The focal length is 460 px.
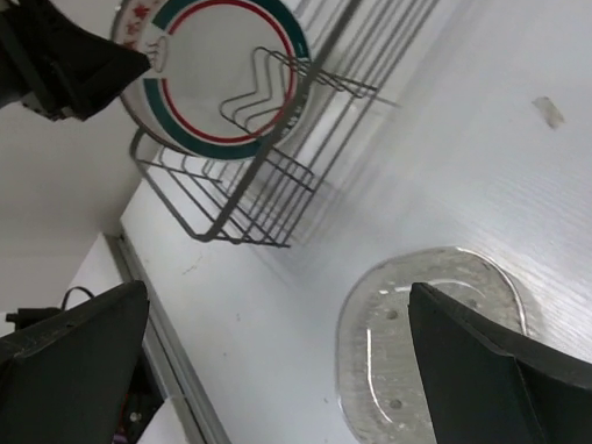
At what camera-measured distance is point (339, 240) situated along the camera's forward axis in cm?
41.8

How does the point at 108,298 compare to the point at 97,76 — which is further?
the point at 97,76

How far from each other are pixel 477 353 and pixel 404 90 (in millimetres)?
370

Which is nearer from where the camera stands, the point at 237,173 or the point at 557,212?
the point at 557,212

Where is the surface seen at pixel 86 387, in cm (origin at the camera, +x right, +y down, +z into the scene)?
(-4.9, 3.9, 10.5)

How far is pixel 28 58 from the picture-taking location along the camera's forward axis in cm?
30.5

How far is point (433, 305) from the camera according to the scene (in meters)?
0.12

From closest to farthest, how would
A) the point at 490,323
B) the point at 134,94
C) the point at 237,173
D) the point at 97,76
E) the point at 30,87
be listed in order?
the point at 490,323 < the point at 30,87 < the point at 97,76 < the point at 134,94 < the point at 237,173

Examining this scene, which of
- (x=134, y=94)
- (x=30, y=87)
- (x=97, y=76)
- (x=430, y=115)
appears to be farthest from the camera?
(x=134, y=94)

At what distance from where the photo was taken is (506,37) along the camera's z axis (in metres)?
0.37

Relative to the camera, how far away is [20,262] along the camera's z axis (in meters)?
0.75

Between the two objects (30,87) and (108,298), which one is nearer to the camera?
(108,298)

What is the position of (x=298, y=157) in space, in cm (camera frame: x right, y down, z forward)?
(0.2, -6.9, 49.5)

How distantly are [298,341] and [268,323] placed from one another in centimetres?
4.6

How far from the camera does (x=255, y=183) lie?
0.53 meters

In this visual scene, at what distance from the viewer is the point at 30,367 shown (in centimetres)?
8.3

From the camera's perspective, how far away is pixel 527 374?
74 mm

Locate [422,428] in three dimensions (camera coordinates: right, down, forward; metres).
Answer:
(0.086, 0.140, 0.305)

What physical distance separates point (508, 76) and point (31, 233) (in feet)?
2.35

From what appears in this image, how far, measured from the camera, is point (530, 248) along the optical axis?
29.9 cm

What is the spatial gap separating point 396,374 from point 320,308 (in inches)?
3.79

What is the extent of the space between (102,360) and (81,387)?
0.01m

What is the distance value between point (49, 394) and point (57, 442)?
0.01 metres
